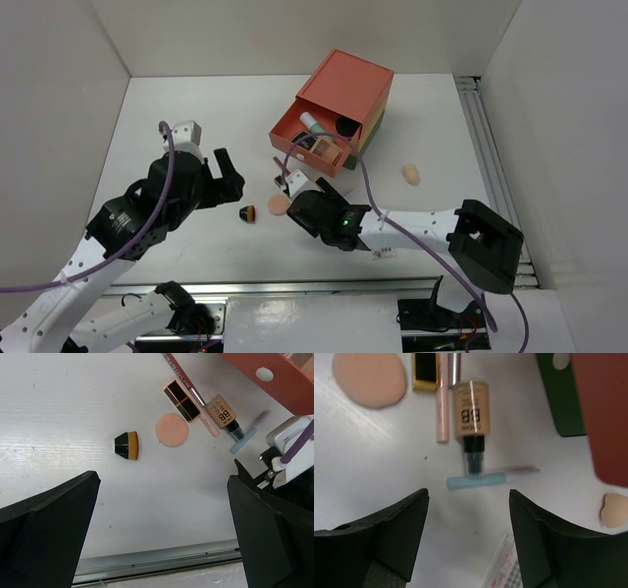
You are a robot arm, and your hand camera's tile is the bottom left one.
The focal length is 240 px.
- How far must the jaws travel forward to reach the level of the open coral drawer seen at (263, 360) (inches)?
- Around 6.9 in forward.
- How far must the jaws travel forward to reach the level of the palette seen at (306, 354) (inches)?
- Around 8.2 in forward.
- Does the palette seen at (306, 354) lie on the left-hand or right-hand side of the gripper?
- Right.
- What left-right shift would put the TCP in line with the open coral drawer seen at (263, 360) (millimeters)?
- From here, 111 mm to the right.
